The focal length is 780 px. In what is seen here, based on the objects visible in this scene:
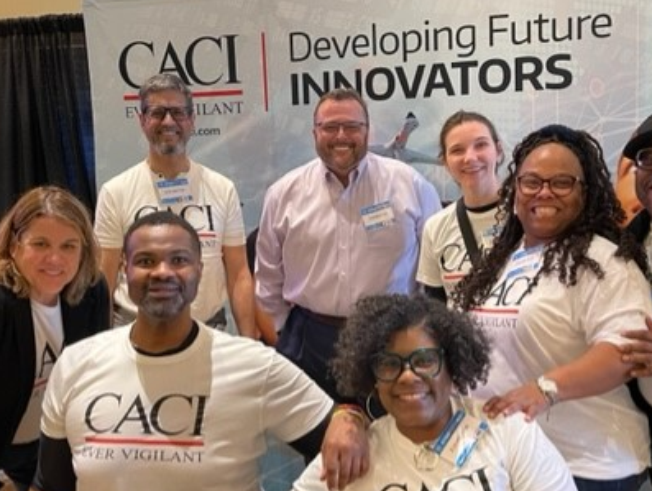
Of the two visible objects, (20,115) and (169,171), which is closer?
(169,171)

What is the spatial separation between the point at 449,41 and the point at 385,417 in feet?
5.66

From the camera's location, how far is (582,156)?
1.77m

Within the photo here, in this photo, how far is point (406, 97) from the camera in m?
2.97

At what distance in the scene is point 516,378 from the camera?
172cm

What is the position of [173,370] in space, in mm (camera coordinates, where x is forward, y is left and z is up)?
(1683, 329, -270)

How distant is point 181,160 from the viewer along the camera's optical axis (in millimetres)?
2773

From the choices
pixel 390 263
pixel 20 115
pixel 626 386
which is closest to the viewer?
pixel 626 386

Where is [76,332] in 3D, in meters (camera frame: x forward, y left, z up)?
(2.02, 0.64, -0.23)

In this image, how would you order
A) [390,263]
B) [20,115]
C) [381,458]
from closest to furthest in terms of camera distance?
[381,458] < [390,263] < [20,115]

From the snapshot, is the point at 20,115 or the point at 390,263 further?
the point at 20,115

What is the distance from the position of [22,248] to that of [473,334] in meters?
1.14

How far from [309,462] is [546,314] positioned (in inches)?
24.1

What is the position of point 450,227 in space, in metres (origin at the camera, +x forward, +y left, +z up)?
(2.38, -0.38, 0.05)

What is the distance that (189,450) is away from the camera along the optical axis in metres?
1.64

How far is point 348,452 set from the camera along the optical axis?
148 cm

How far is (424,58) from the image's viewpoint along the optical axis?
2.92 m

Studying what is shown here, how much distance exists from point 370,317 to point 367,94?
1654mm

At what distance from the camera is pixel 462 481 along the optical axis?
55.4 inches

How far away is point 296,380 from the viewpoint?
1.75 meters

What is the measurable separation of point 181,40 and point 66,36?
3.64ft

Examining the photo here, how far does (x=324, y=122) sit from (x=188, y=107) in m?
0.49

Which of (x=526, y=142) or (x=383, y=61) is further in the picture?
(x=383, y=61)
